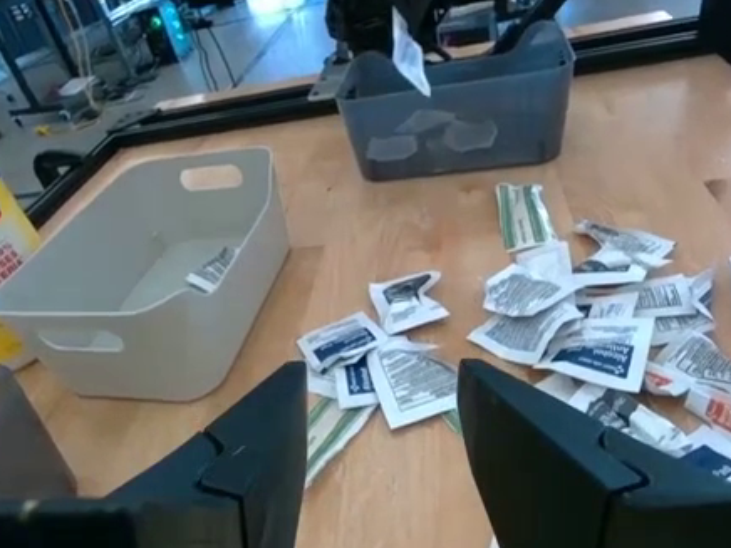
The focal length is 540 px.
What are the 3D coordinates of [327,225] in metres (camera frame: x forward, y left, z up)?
(0.458, 0.033, 0.041)

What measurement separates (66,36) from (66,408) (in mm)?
4722

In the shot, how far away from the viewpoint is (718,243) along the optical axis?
0.349 meters

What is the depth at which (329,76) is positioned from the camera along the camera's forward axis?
2.326 feet

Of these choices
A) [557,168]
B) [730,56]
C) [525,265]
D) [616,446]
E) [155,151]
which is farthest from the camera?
[155,151]

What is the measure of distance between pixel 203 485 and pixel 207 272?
376 millimetres

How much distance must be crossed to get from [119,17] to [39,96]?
0.870 meters

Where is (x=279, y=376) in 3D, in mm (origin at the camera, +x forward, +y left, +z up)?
(96, 16, -18)

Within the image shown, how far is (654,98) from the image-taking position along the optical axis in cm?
52.9

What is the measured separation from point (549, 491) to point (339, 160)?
1.668 ft

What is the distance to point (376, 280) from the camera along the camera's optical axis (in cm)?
38.5

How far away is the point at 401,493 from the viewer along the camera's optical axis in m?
0.249

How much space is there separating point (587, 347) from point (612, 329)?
2.0 cm

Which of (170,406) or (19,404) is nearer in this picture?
(19,404)

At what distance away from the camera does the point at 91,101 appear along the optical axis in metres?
3.654

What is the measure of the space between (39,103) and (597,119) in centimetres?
445.2

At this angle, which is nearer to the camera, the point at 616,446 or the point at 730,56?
the point at 616,446

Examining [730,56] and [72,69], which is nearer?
[730,56]

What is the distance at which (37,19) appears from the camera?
3.930 meters

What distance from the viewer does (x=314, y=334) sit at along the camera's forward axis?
0.345 m

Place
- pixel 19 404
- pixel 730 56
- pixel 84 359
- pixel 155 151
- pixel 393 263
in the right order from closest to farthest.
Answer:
1. pixel 19 404
2. pixel 84 359
3. pixel 393 263
4. pixel 730 56
5. pixel 155 151

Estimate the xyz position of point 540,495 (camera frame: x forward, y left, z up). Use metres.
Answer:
(0.075, -0.024, -0.030)

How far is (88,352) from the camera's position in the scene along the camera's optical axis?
0.985ft
